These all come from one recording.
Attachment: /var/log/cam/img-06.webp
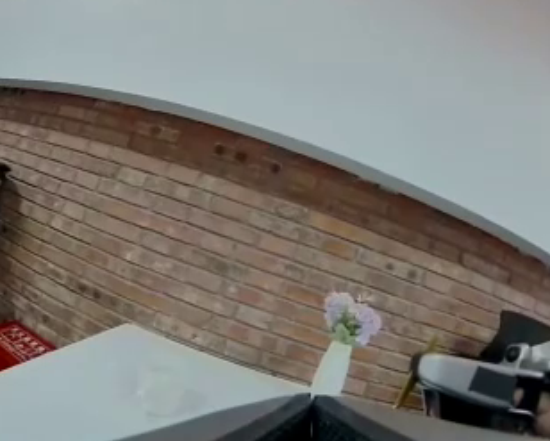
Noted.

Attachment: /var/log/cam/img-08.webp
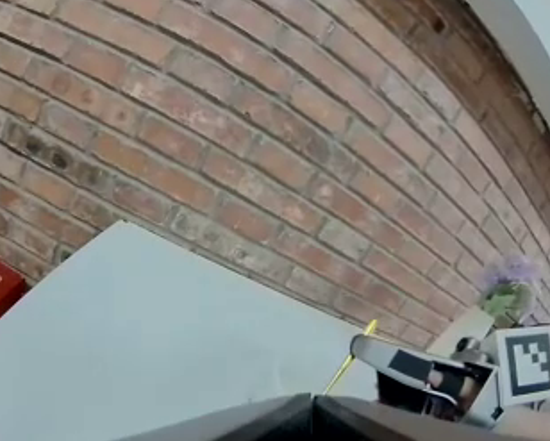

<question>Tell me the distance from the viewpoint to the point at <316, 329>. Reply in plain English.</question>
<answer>The camera is 485 mm from the point at <316, 329>.</answer>
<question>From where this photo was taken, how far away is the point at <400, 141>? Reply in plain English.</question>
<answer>489 mm, roughly.</answer>
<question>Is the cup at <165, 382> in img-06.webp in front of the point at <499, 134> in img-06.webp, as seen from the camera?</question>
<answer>Yes.</answer>
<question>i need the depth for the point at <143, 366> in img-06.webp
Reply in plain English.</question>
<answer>The point at <143, 366> in img-06.webp sits about 590 mm away.</answer>
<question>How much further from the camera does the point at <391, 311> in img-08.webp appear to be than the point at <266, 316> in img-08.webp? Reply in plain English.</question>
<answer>Estimated 162 mm.</answer>
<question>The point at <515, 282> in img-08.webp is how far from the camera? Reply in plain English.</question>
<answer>About 330 mm from the camera.</answer>
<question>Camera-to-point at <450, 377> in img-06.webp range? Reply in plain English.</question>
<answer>150 mm from the camera.</answer>
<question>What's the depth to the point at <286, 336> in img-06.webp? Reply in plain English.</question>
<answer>789 mm.</answer>
